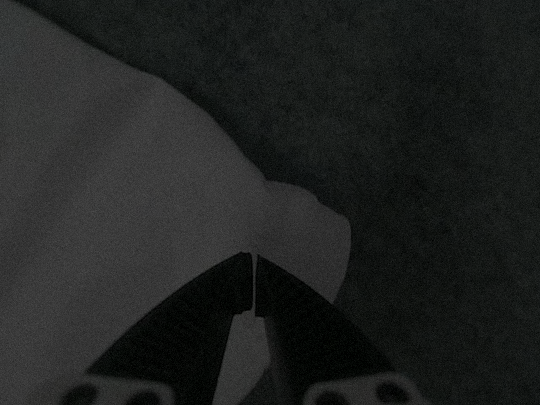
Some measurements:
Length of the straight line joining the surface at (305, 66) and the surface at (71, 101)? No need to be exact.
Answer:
10 centimeters.
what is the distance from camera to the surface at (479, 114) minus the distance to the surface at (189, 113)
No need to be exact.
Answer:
4 centimeters.
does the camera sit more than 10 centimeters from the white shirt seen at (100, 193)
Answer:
Yes.
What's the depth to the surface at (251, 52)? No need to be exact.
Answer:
17 centimeters.
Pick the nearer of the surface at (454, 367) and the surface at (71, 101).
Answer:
The surface at (71, 101).
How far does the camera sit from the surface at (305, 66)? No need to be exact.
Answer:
17 centimeters.
